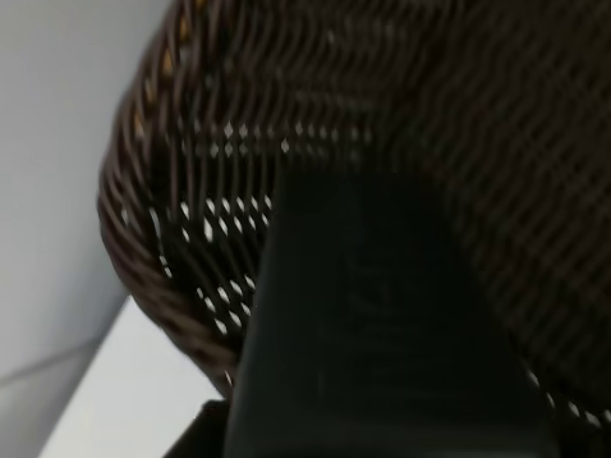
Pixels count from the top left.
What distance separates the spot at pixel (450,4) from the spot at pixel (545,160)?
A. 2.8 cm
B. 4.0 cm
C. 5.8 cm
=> C.
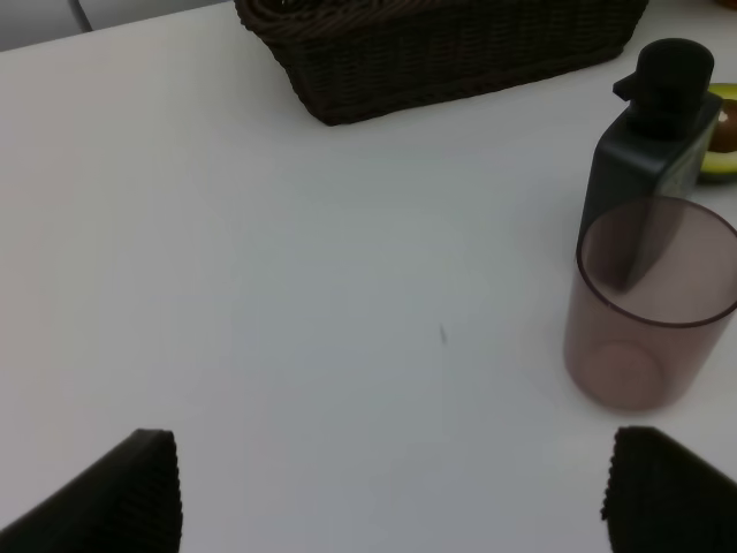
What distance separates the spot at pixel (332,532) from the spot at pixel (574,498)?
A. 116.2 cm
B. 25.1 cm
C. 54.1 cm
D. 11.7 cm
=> D.
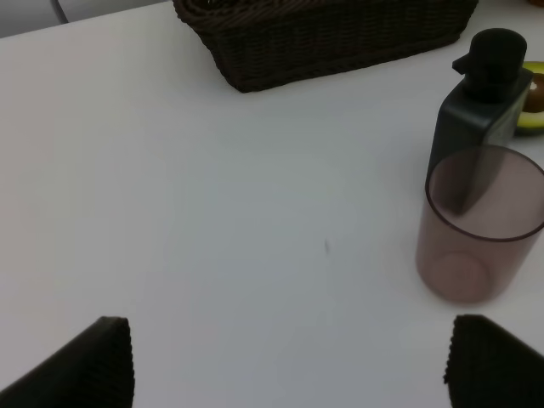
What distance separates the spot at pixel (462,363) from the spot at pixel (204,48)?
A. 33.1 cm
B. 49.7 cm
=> B.
